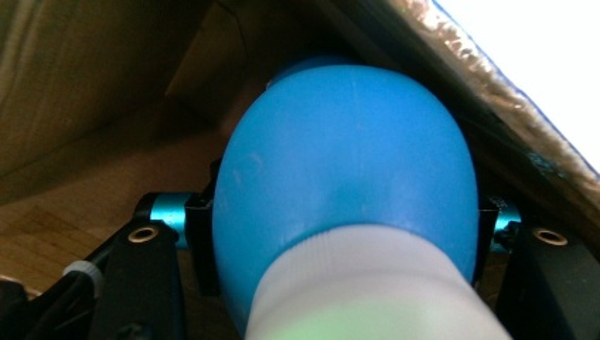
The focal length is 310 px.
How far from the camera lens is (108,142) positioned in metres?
0.130

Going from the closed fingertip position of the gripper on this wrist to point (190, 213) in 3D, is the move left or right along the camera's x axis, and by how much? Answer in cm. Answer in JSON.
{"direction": "left", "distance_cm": 3.9}

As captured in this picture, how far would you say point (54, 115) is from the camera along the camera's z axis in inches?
3.72

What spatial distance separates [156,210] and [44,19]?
5.1 cm

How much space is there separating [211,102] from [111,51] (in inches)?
4.03

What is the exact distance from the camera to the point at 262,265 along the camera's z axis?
0.218 ft

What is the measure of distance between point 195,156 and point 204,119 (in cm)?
4.6

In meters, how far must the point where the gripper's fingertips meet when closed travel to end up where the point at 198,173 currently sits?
0.081

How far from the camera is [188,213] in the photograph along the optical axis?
0.273 ft

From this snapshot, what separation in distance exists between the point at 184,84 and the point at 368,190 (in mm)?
178

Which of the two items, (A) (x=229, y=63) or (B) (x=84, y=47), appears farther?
(A) (x=229, y=63)

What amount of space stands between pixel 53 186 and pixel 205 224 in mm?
55

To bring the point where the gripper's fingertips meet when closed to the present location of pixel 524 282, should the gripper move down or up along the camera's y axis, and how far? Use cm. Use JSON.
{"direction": "down", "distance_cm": 1.7}

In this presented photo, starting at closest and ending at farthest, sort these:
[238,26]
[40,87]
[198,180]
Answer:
[40,87] < [198,180] < [238,26]

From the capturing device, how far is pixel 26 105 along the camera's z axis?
0.080m

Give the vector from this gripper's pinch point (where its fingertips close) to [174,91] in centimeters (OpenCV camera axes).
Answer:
(-9.3, -6.0, 8.9)

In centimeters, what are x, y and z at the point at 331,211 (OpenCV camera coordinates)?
(0.6, 0.8, 6.2)

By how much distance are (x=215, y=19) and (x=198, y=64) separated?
0.098 ft

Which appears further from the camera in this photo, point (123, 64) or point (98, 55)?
point (123, 64)

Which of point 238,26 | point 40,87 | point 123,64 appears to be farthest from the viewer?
point 238,26

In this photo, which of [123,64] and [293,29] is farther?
[293,29]

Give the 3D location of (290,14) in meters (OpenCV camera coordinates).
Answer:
(-0.006, -0.095, 0.187)

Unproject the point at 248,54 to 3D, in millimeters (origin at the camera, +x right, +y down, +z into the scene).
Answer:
(-33, -74, 196)

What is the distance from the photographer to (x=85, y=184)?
10.8cm

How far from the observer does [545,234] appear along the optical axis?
7.3 cm

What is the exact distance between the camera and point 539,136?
6.2cm

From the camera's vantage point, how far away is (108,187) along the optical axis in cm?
11.4
